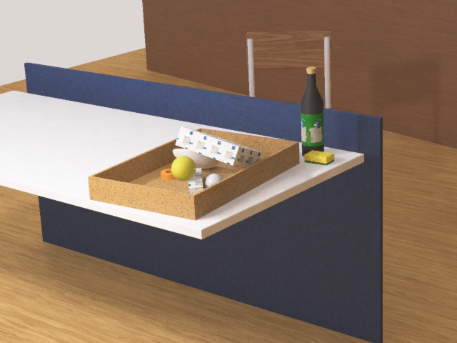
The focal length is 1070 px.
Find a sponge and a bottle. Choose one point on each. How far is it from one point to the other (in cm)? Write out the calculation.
Sponge: at (319, 157), depth ≈ 351.3 cm
Bottle: at (312, 116), depth ≈ 355.0 cm
Difference in the image plane ≈ 14.0 cm
Depth difference = 355.0 − 351.3 = 3.7 cm
Straight-line distance = √(difference in the image plane² + depth difference²) = √(14.0² + 3.7²) = 14.5 cm
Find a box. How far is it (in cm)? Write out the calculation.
Pixel: (217, 148)
Opposite edges: (178, 135), (256, 161)
Size in the image = √((256 − 178)² + (161 − 135)²) = 82 px
Physical size ≈ 25.8 cm
Distance = focal length × physical size / size in the image = 1070 × 25.8 / 82 = 336.7 cm
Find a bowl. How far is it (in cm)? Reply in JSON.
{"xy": [196, 158], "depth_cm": 342.5}
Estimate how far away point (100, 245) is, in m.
4.779
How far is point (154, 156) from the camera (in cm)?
352.0
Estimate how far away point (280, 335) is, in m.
4.008
